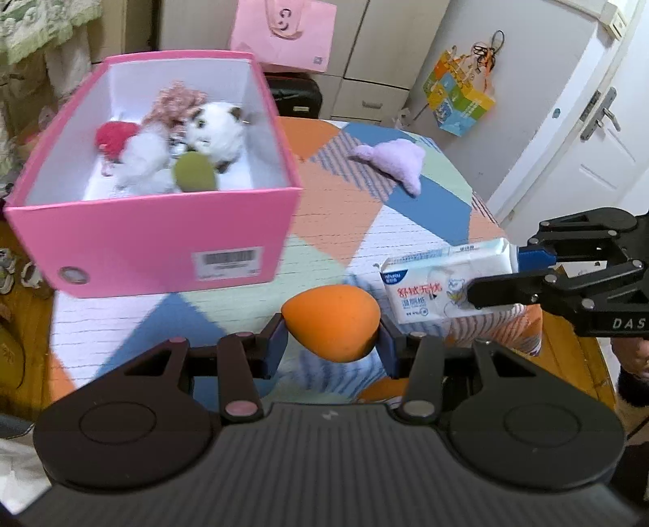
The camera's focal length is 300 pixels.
Report the depth value at the colourful patchwork cover @ <337, 211>. In millimeters, please. Return JSON. -> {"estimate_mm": 347}
Which is further into the scene, the white plush cat @ <215, 130> or point <474, 34>? Return JSON. -> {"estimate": "point <474, 34>"}
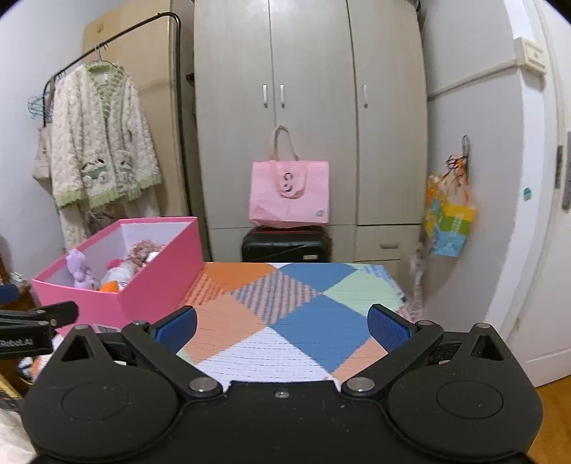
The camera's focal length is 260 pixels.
Report the depth value at the beige wardrobe @ <310, 106>. In millimeters, please. Return JSON. -> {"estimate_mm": 1013}
Which is further into the scene, point <244, 267> or the black suitcase @ <285, 245>? Return JSON. -> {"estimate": "black suitcase @ <285, 245>"}
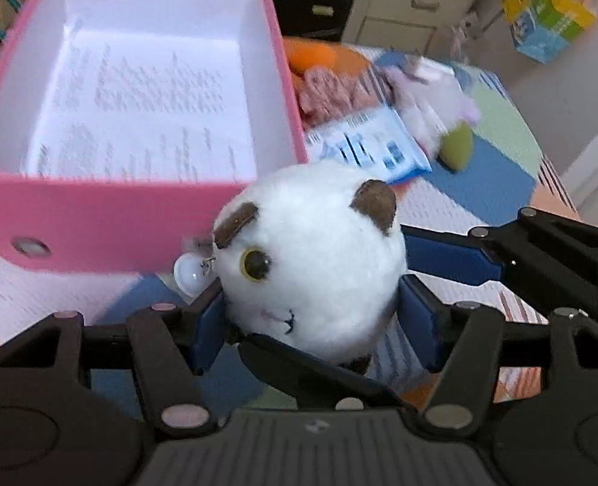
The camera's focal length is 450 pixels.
Report the depth value at the round white plush toy @ <321, 243>. In millimeters, please. Return JSON. -> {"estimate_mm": 127}
Which is further into the scene, the patchwork cloth @ <490, 183> or the long pink box @ <116, 225>? Return JSON. -> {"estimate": "patchwork cloth"}
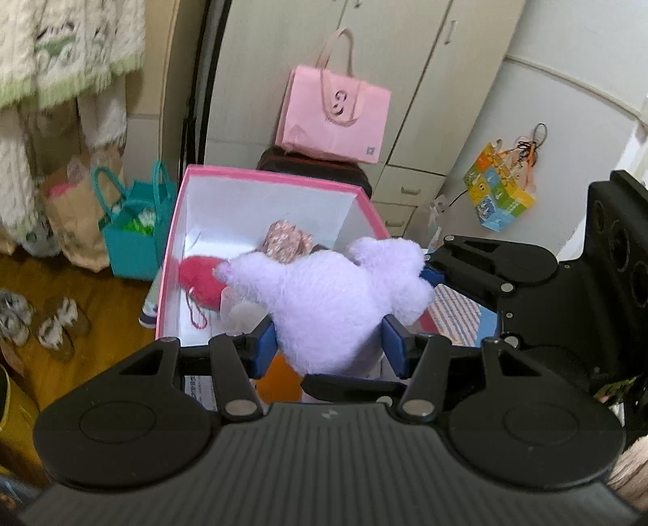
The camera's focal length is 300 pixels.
Report the depth value at the pink box @ <259, 178>. In millimeters, please. Return JSON. -> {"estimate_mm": 320}
Which is further into the scene, the purple plush @ <332, 308> or the teal bag @ <130, 251>? Return JSON. -> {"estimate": "teal bag"}
